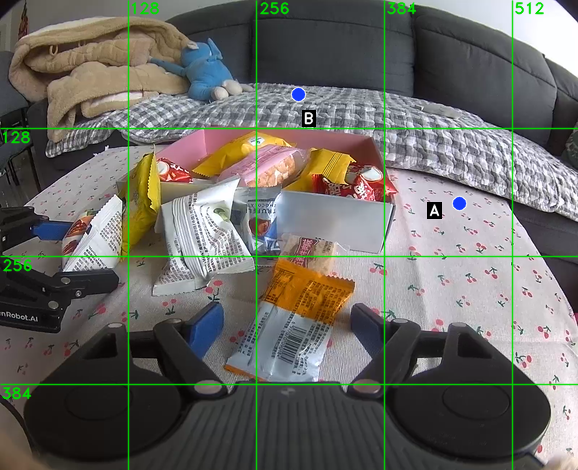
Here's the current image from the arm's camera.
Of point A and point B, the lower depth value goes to point A.
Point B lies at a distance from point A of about 50.8 cm.
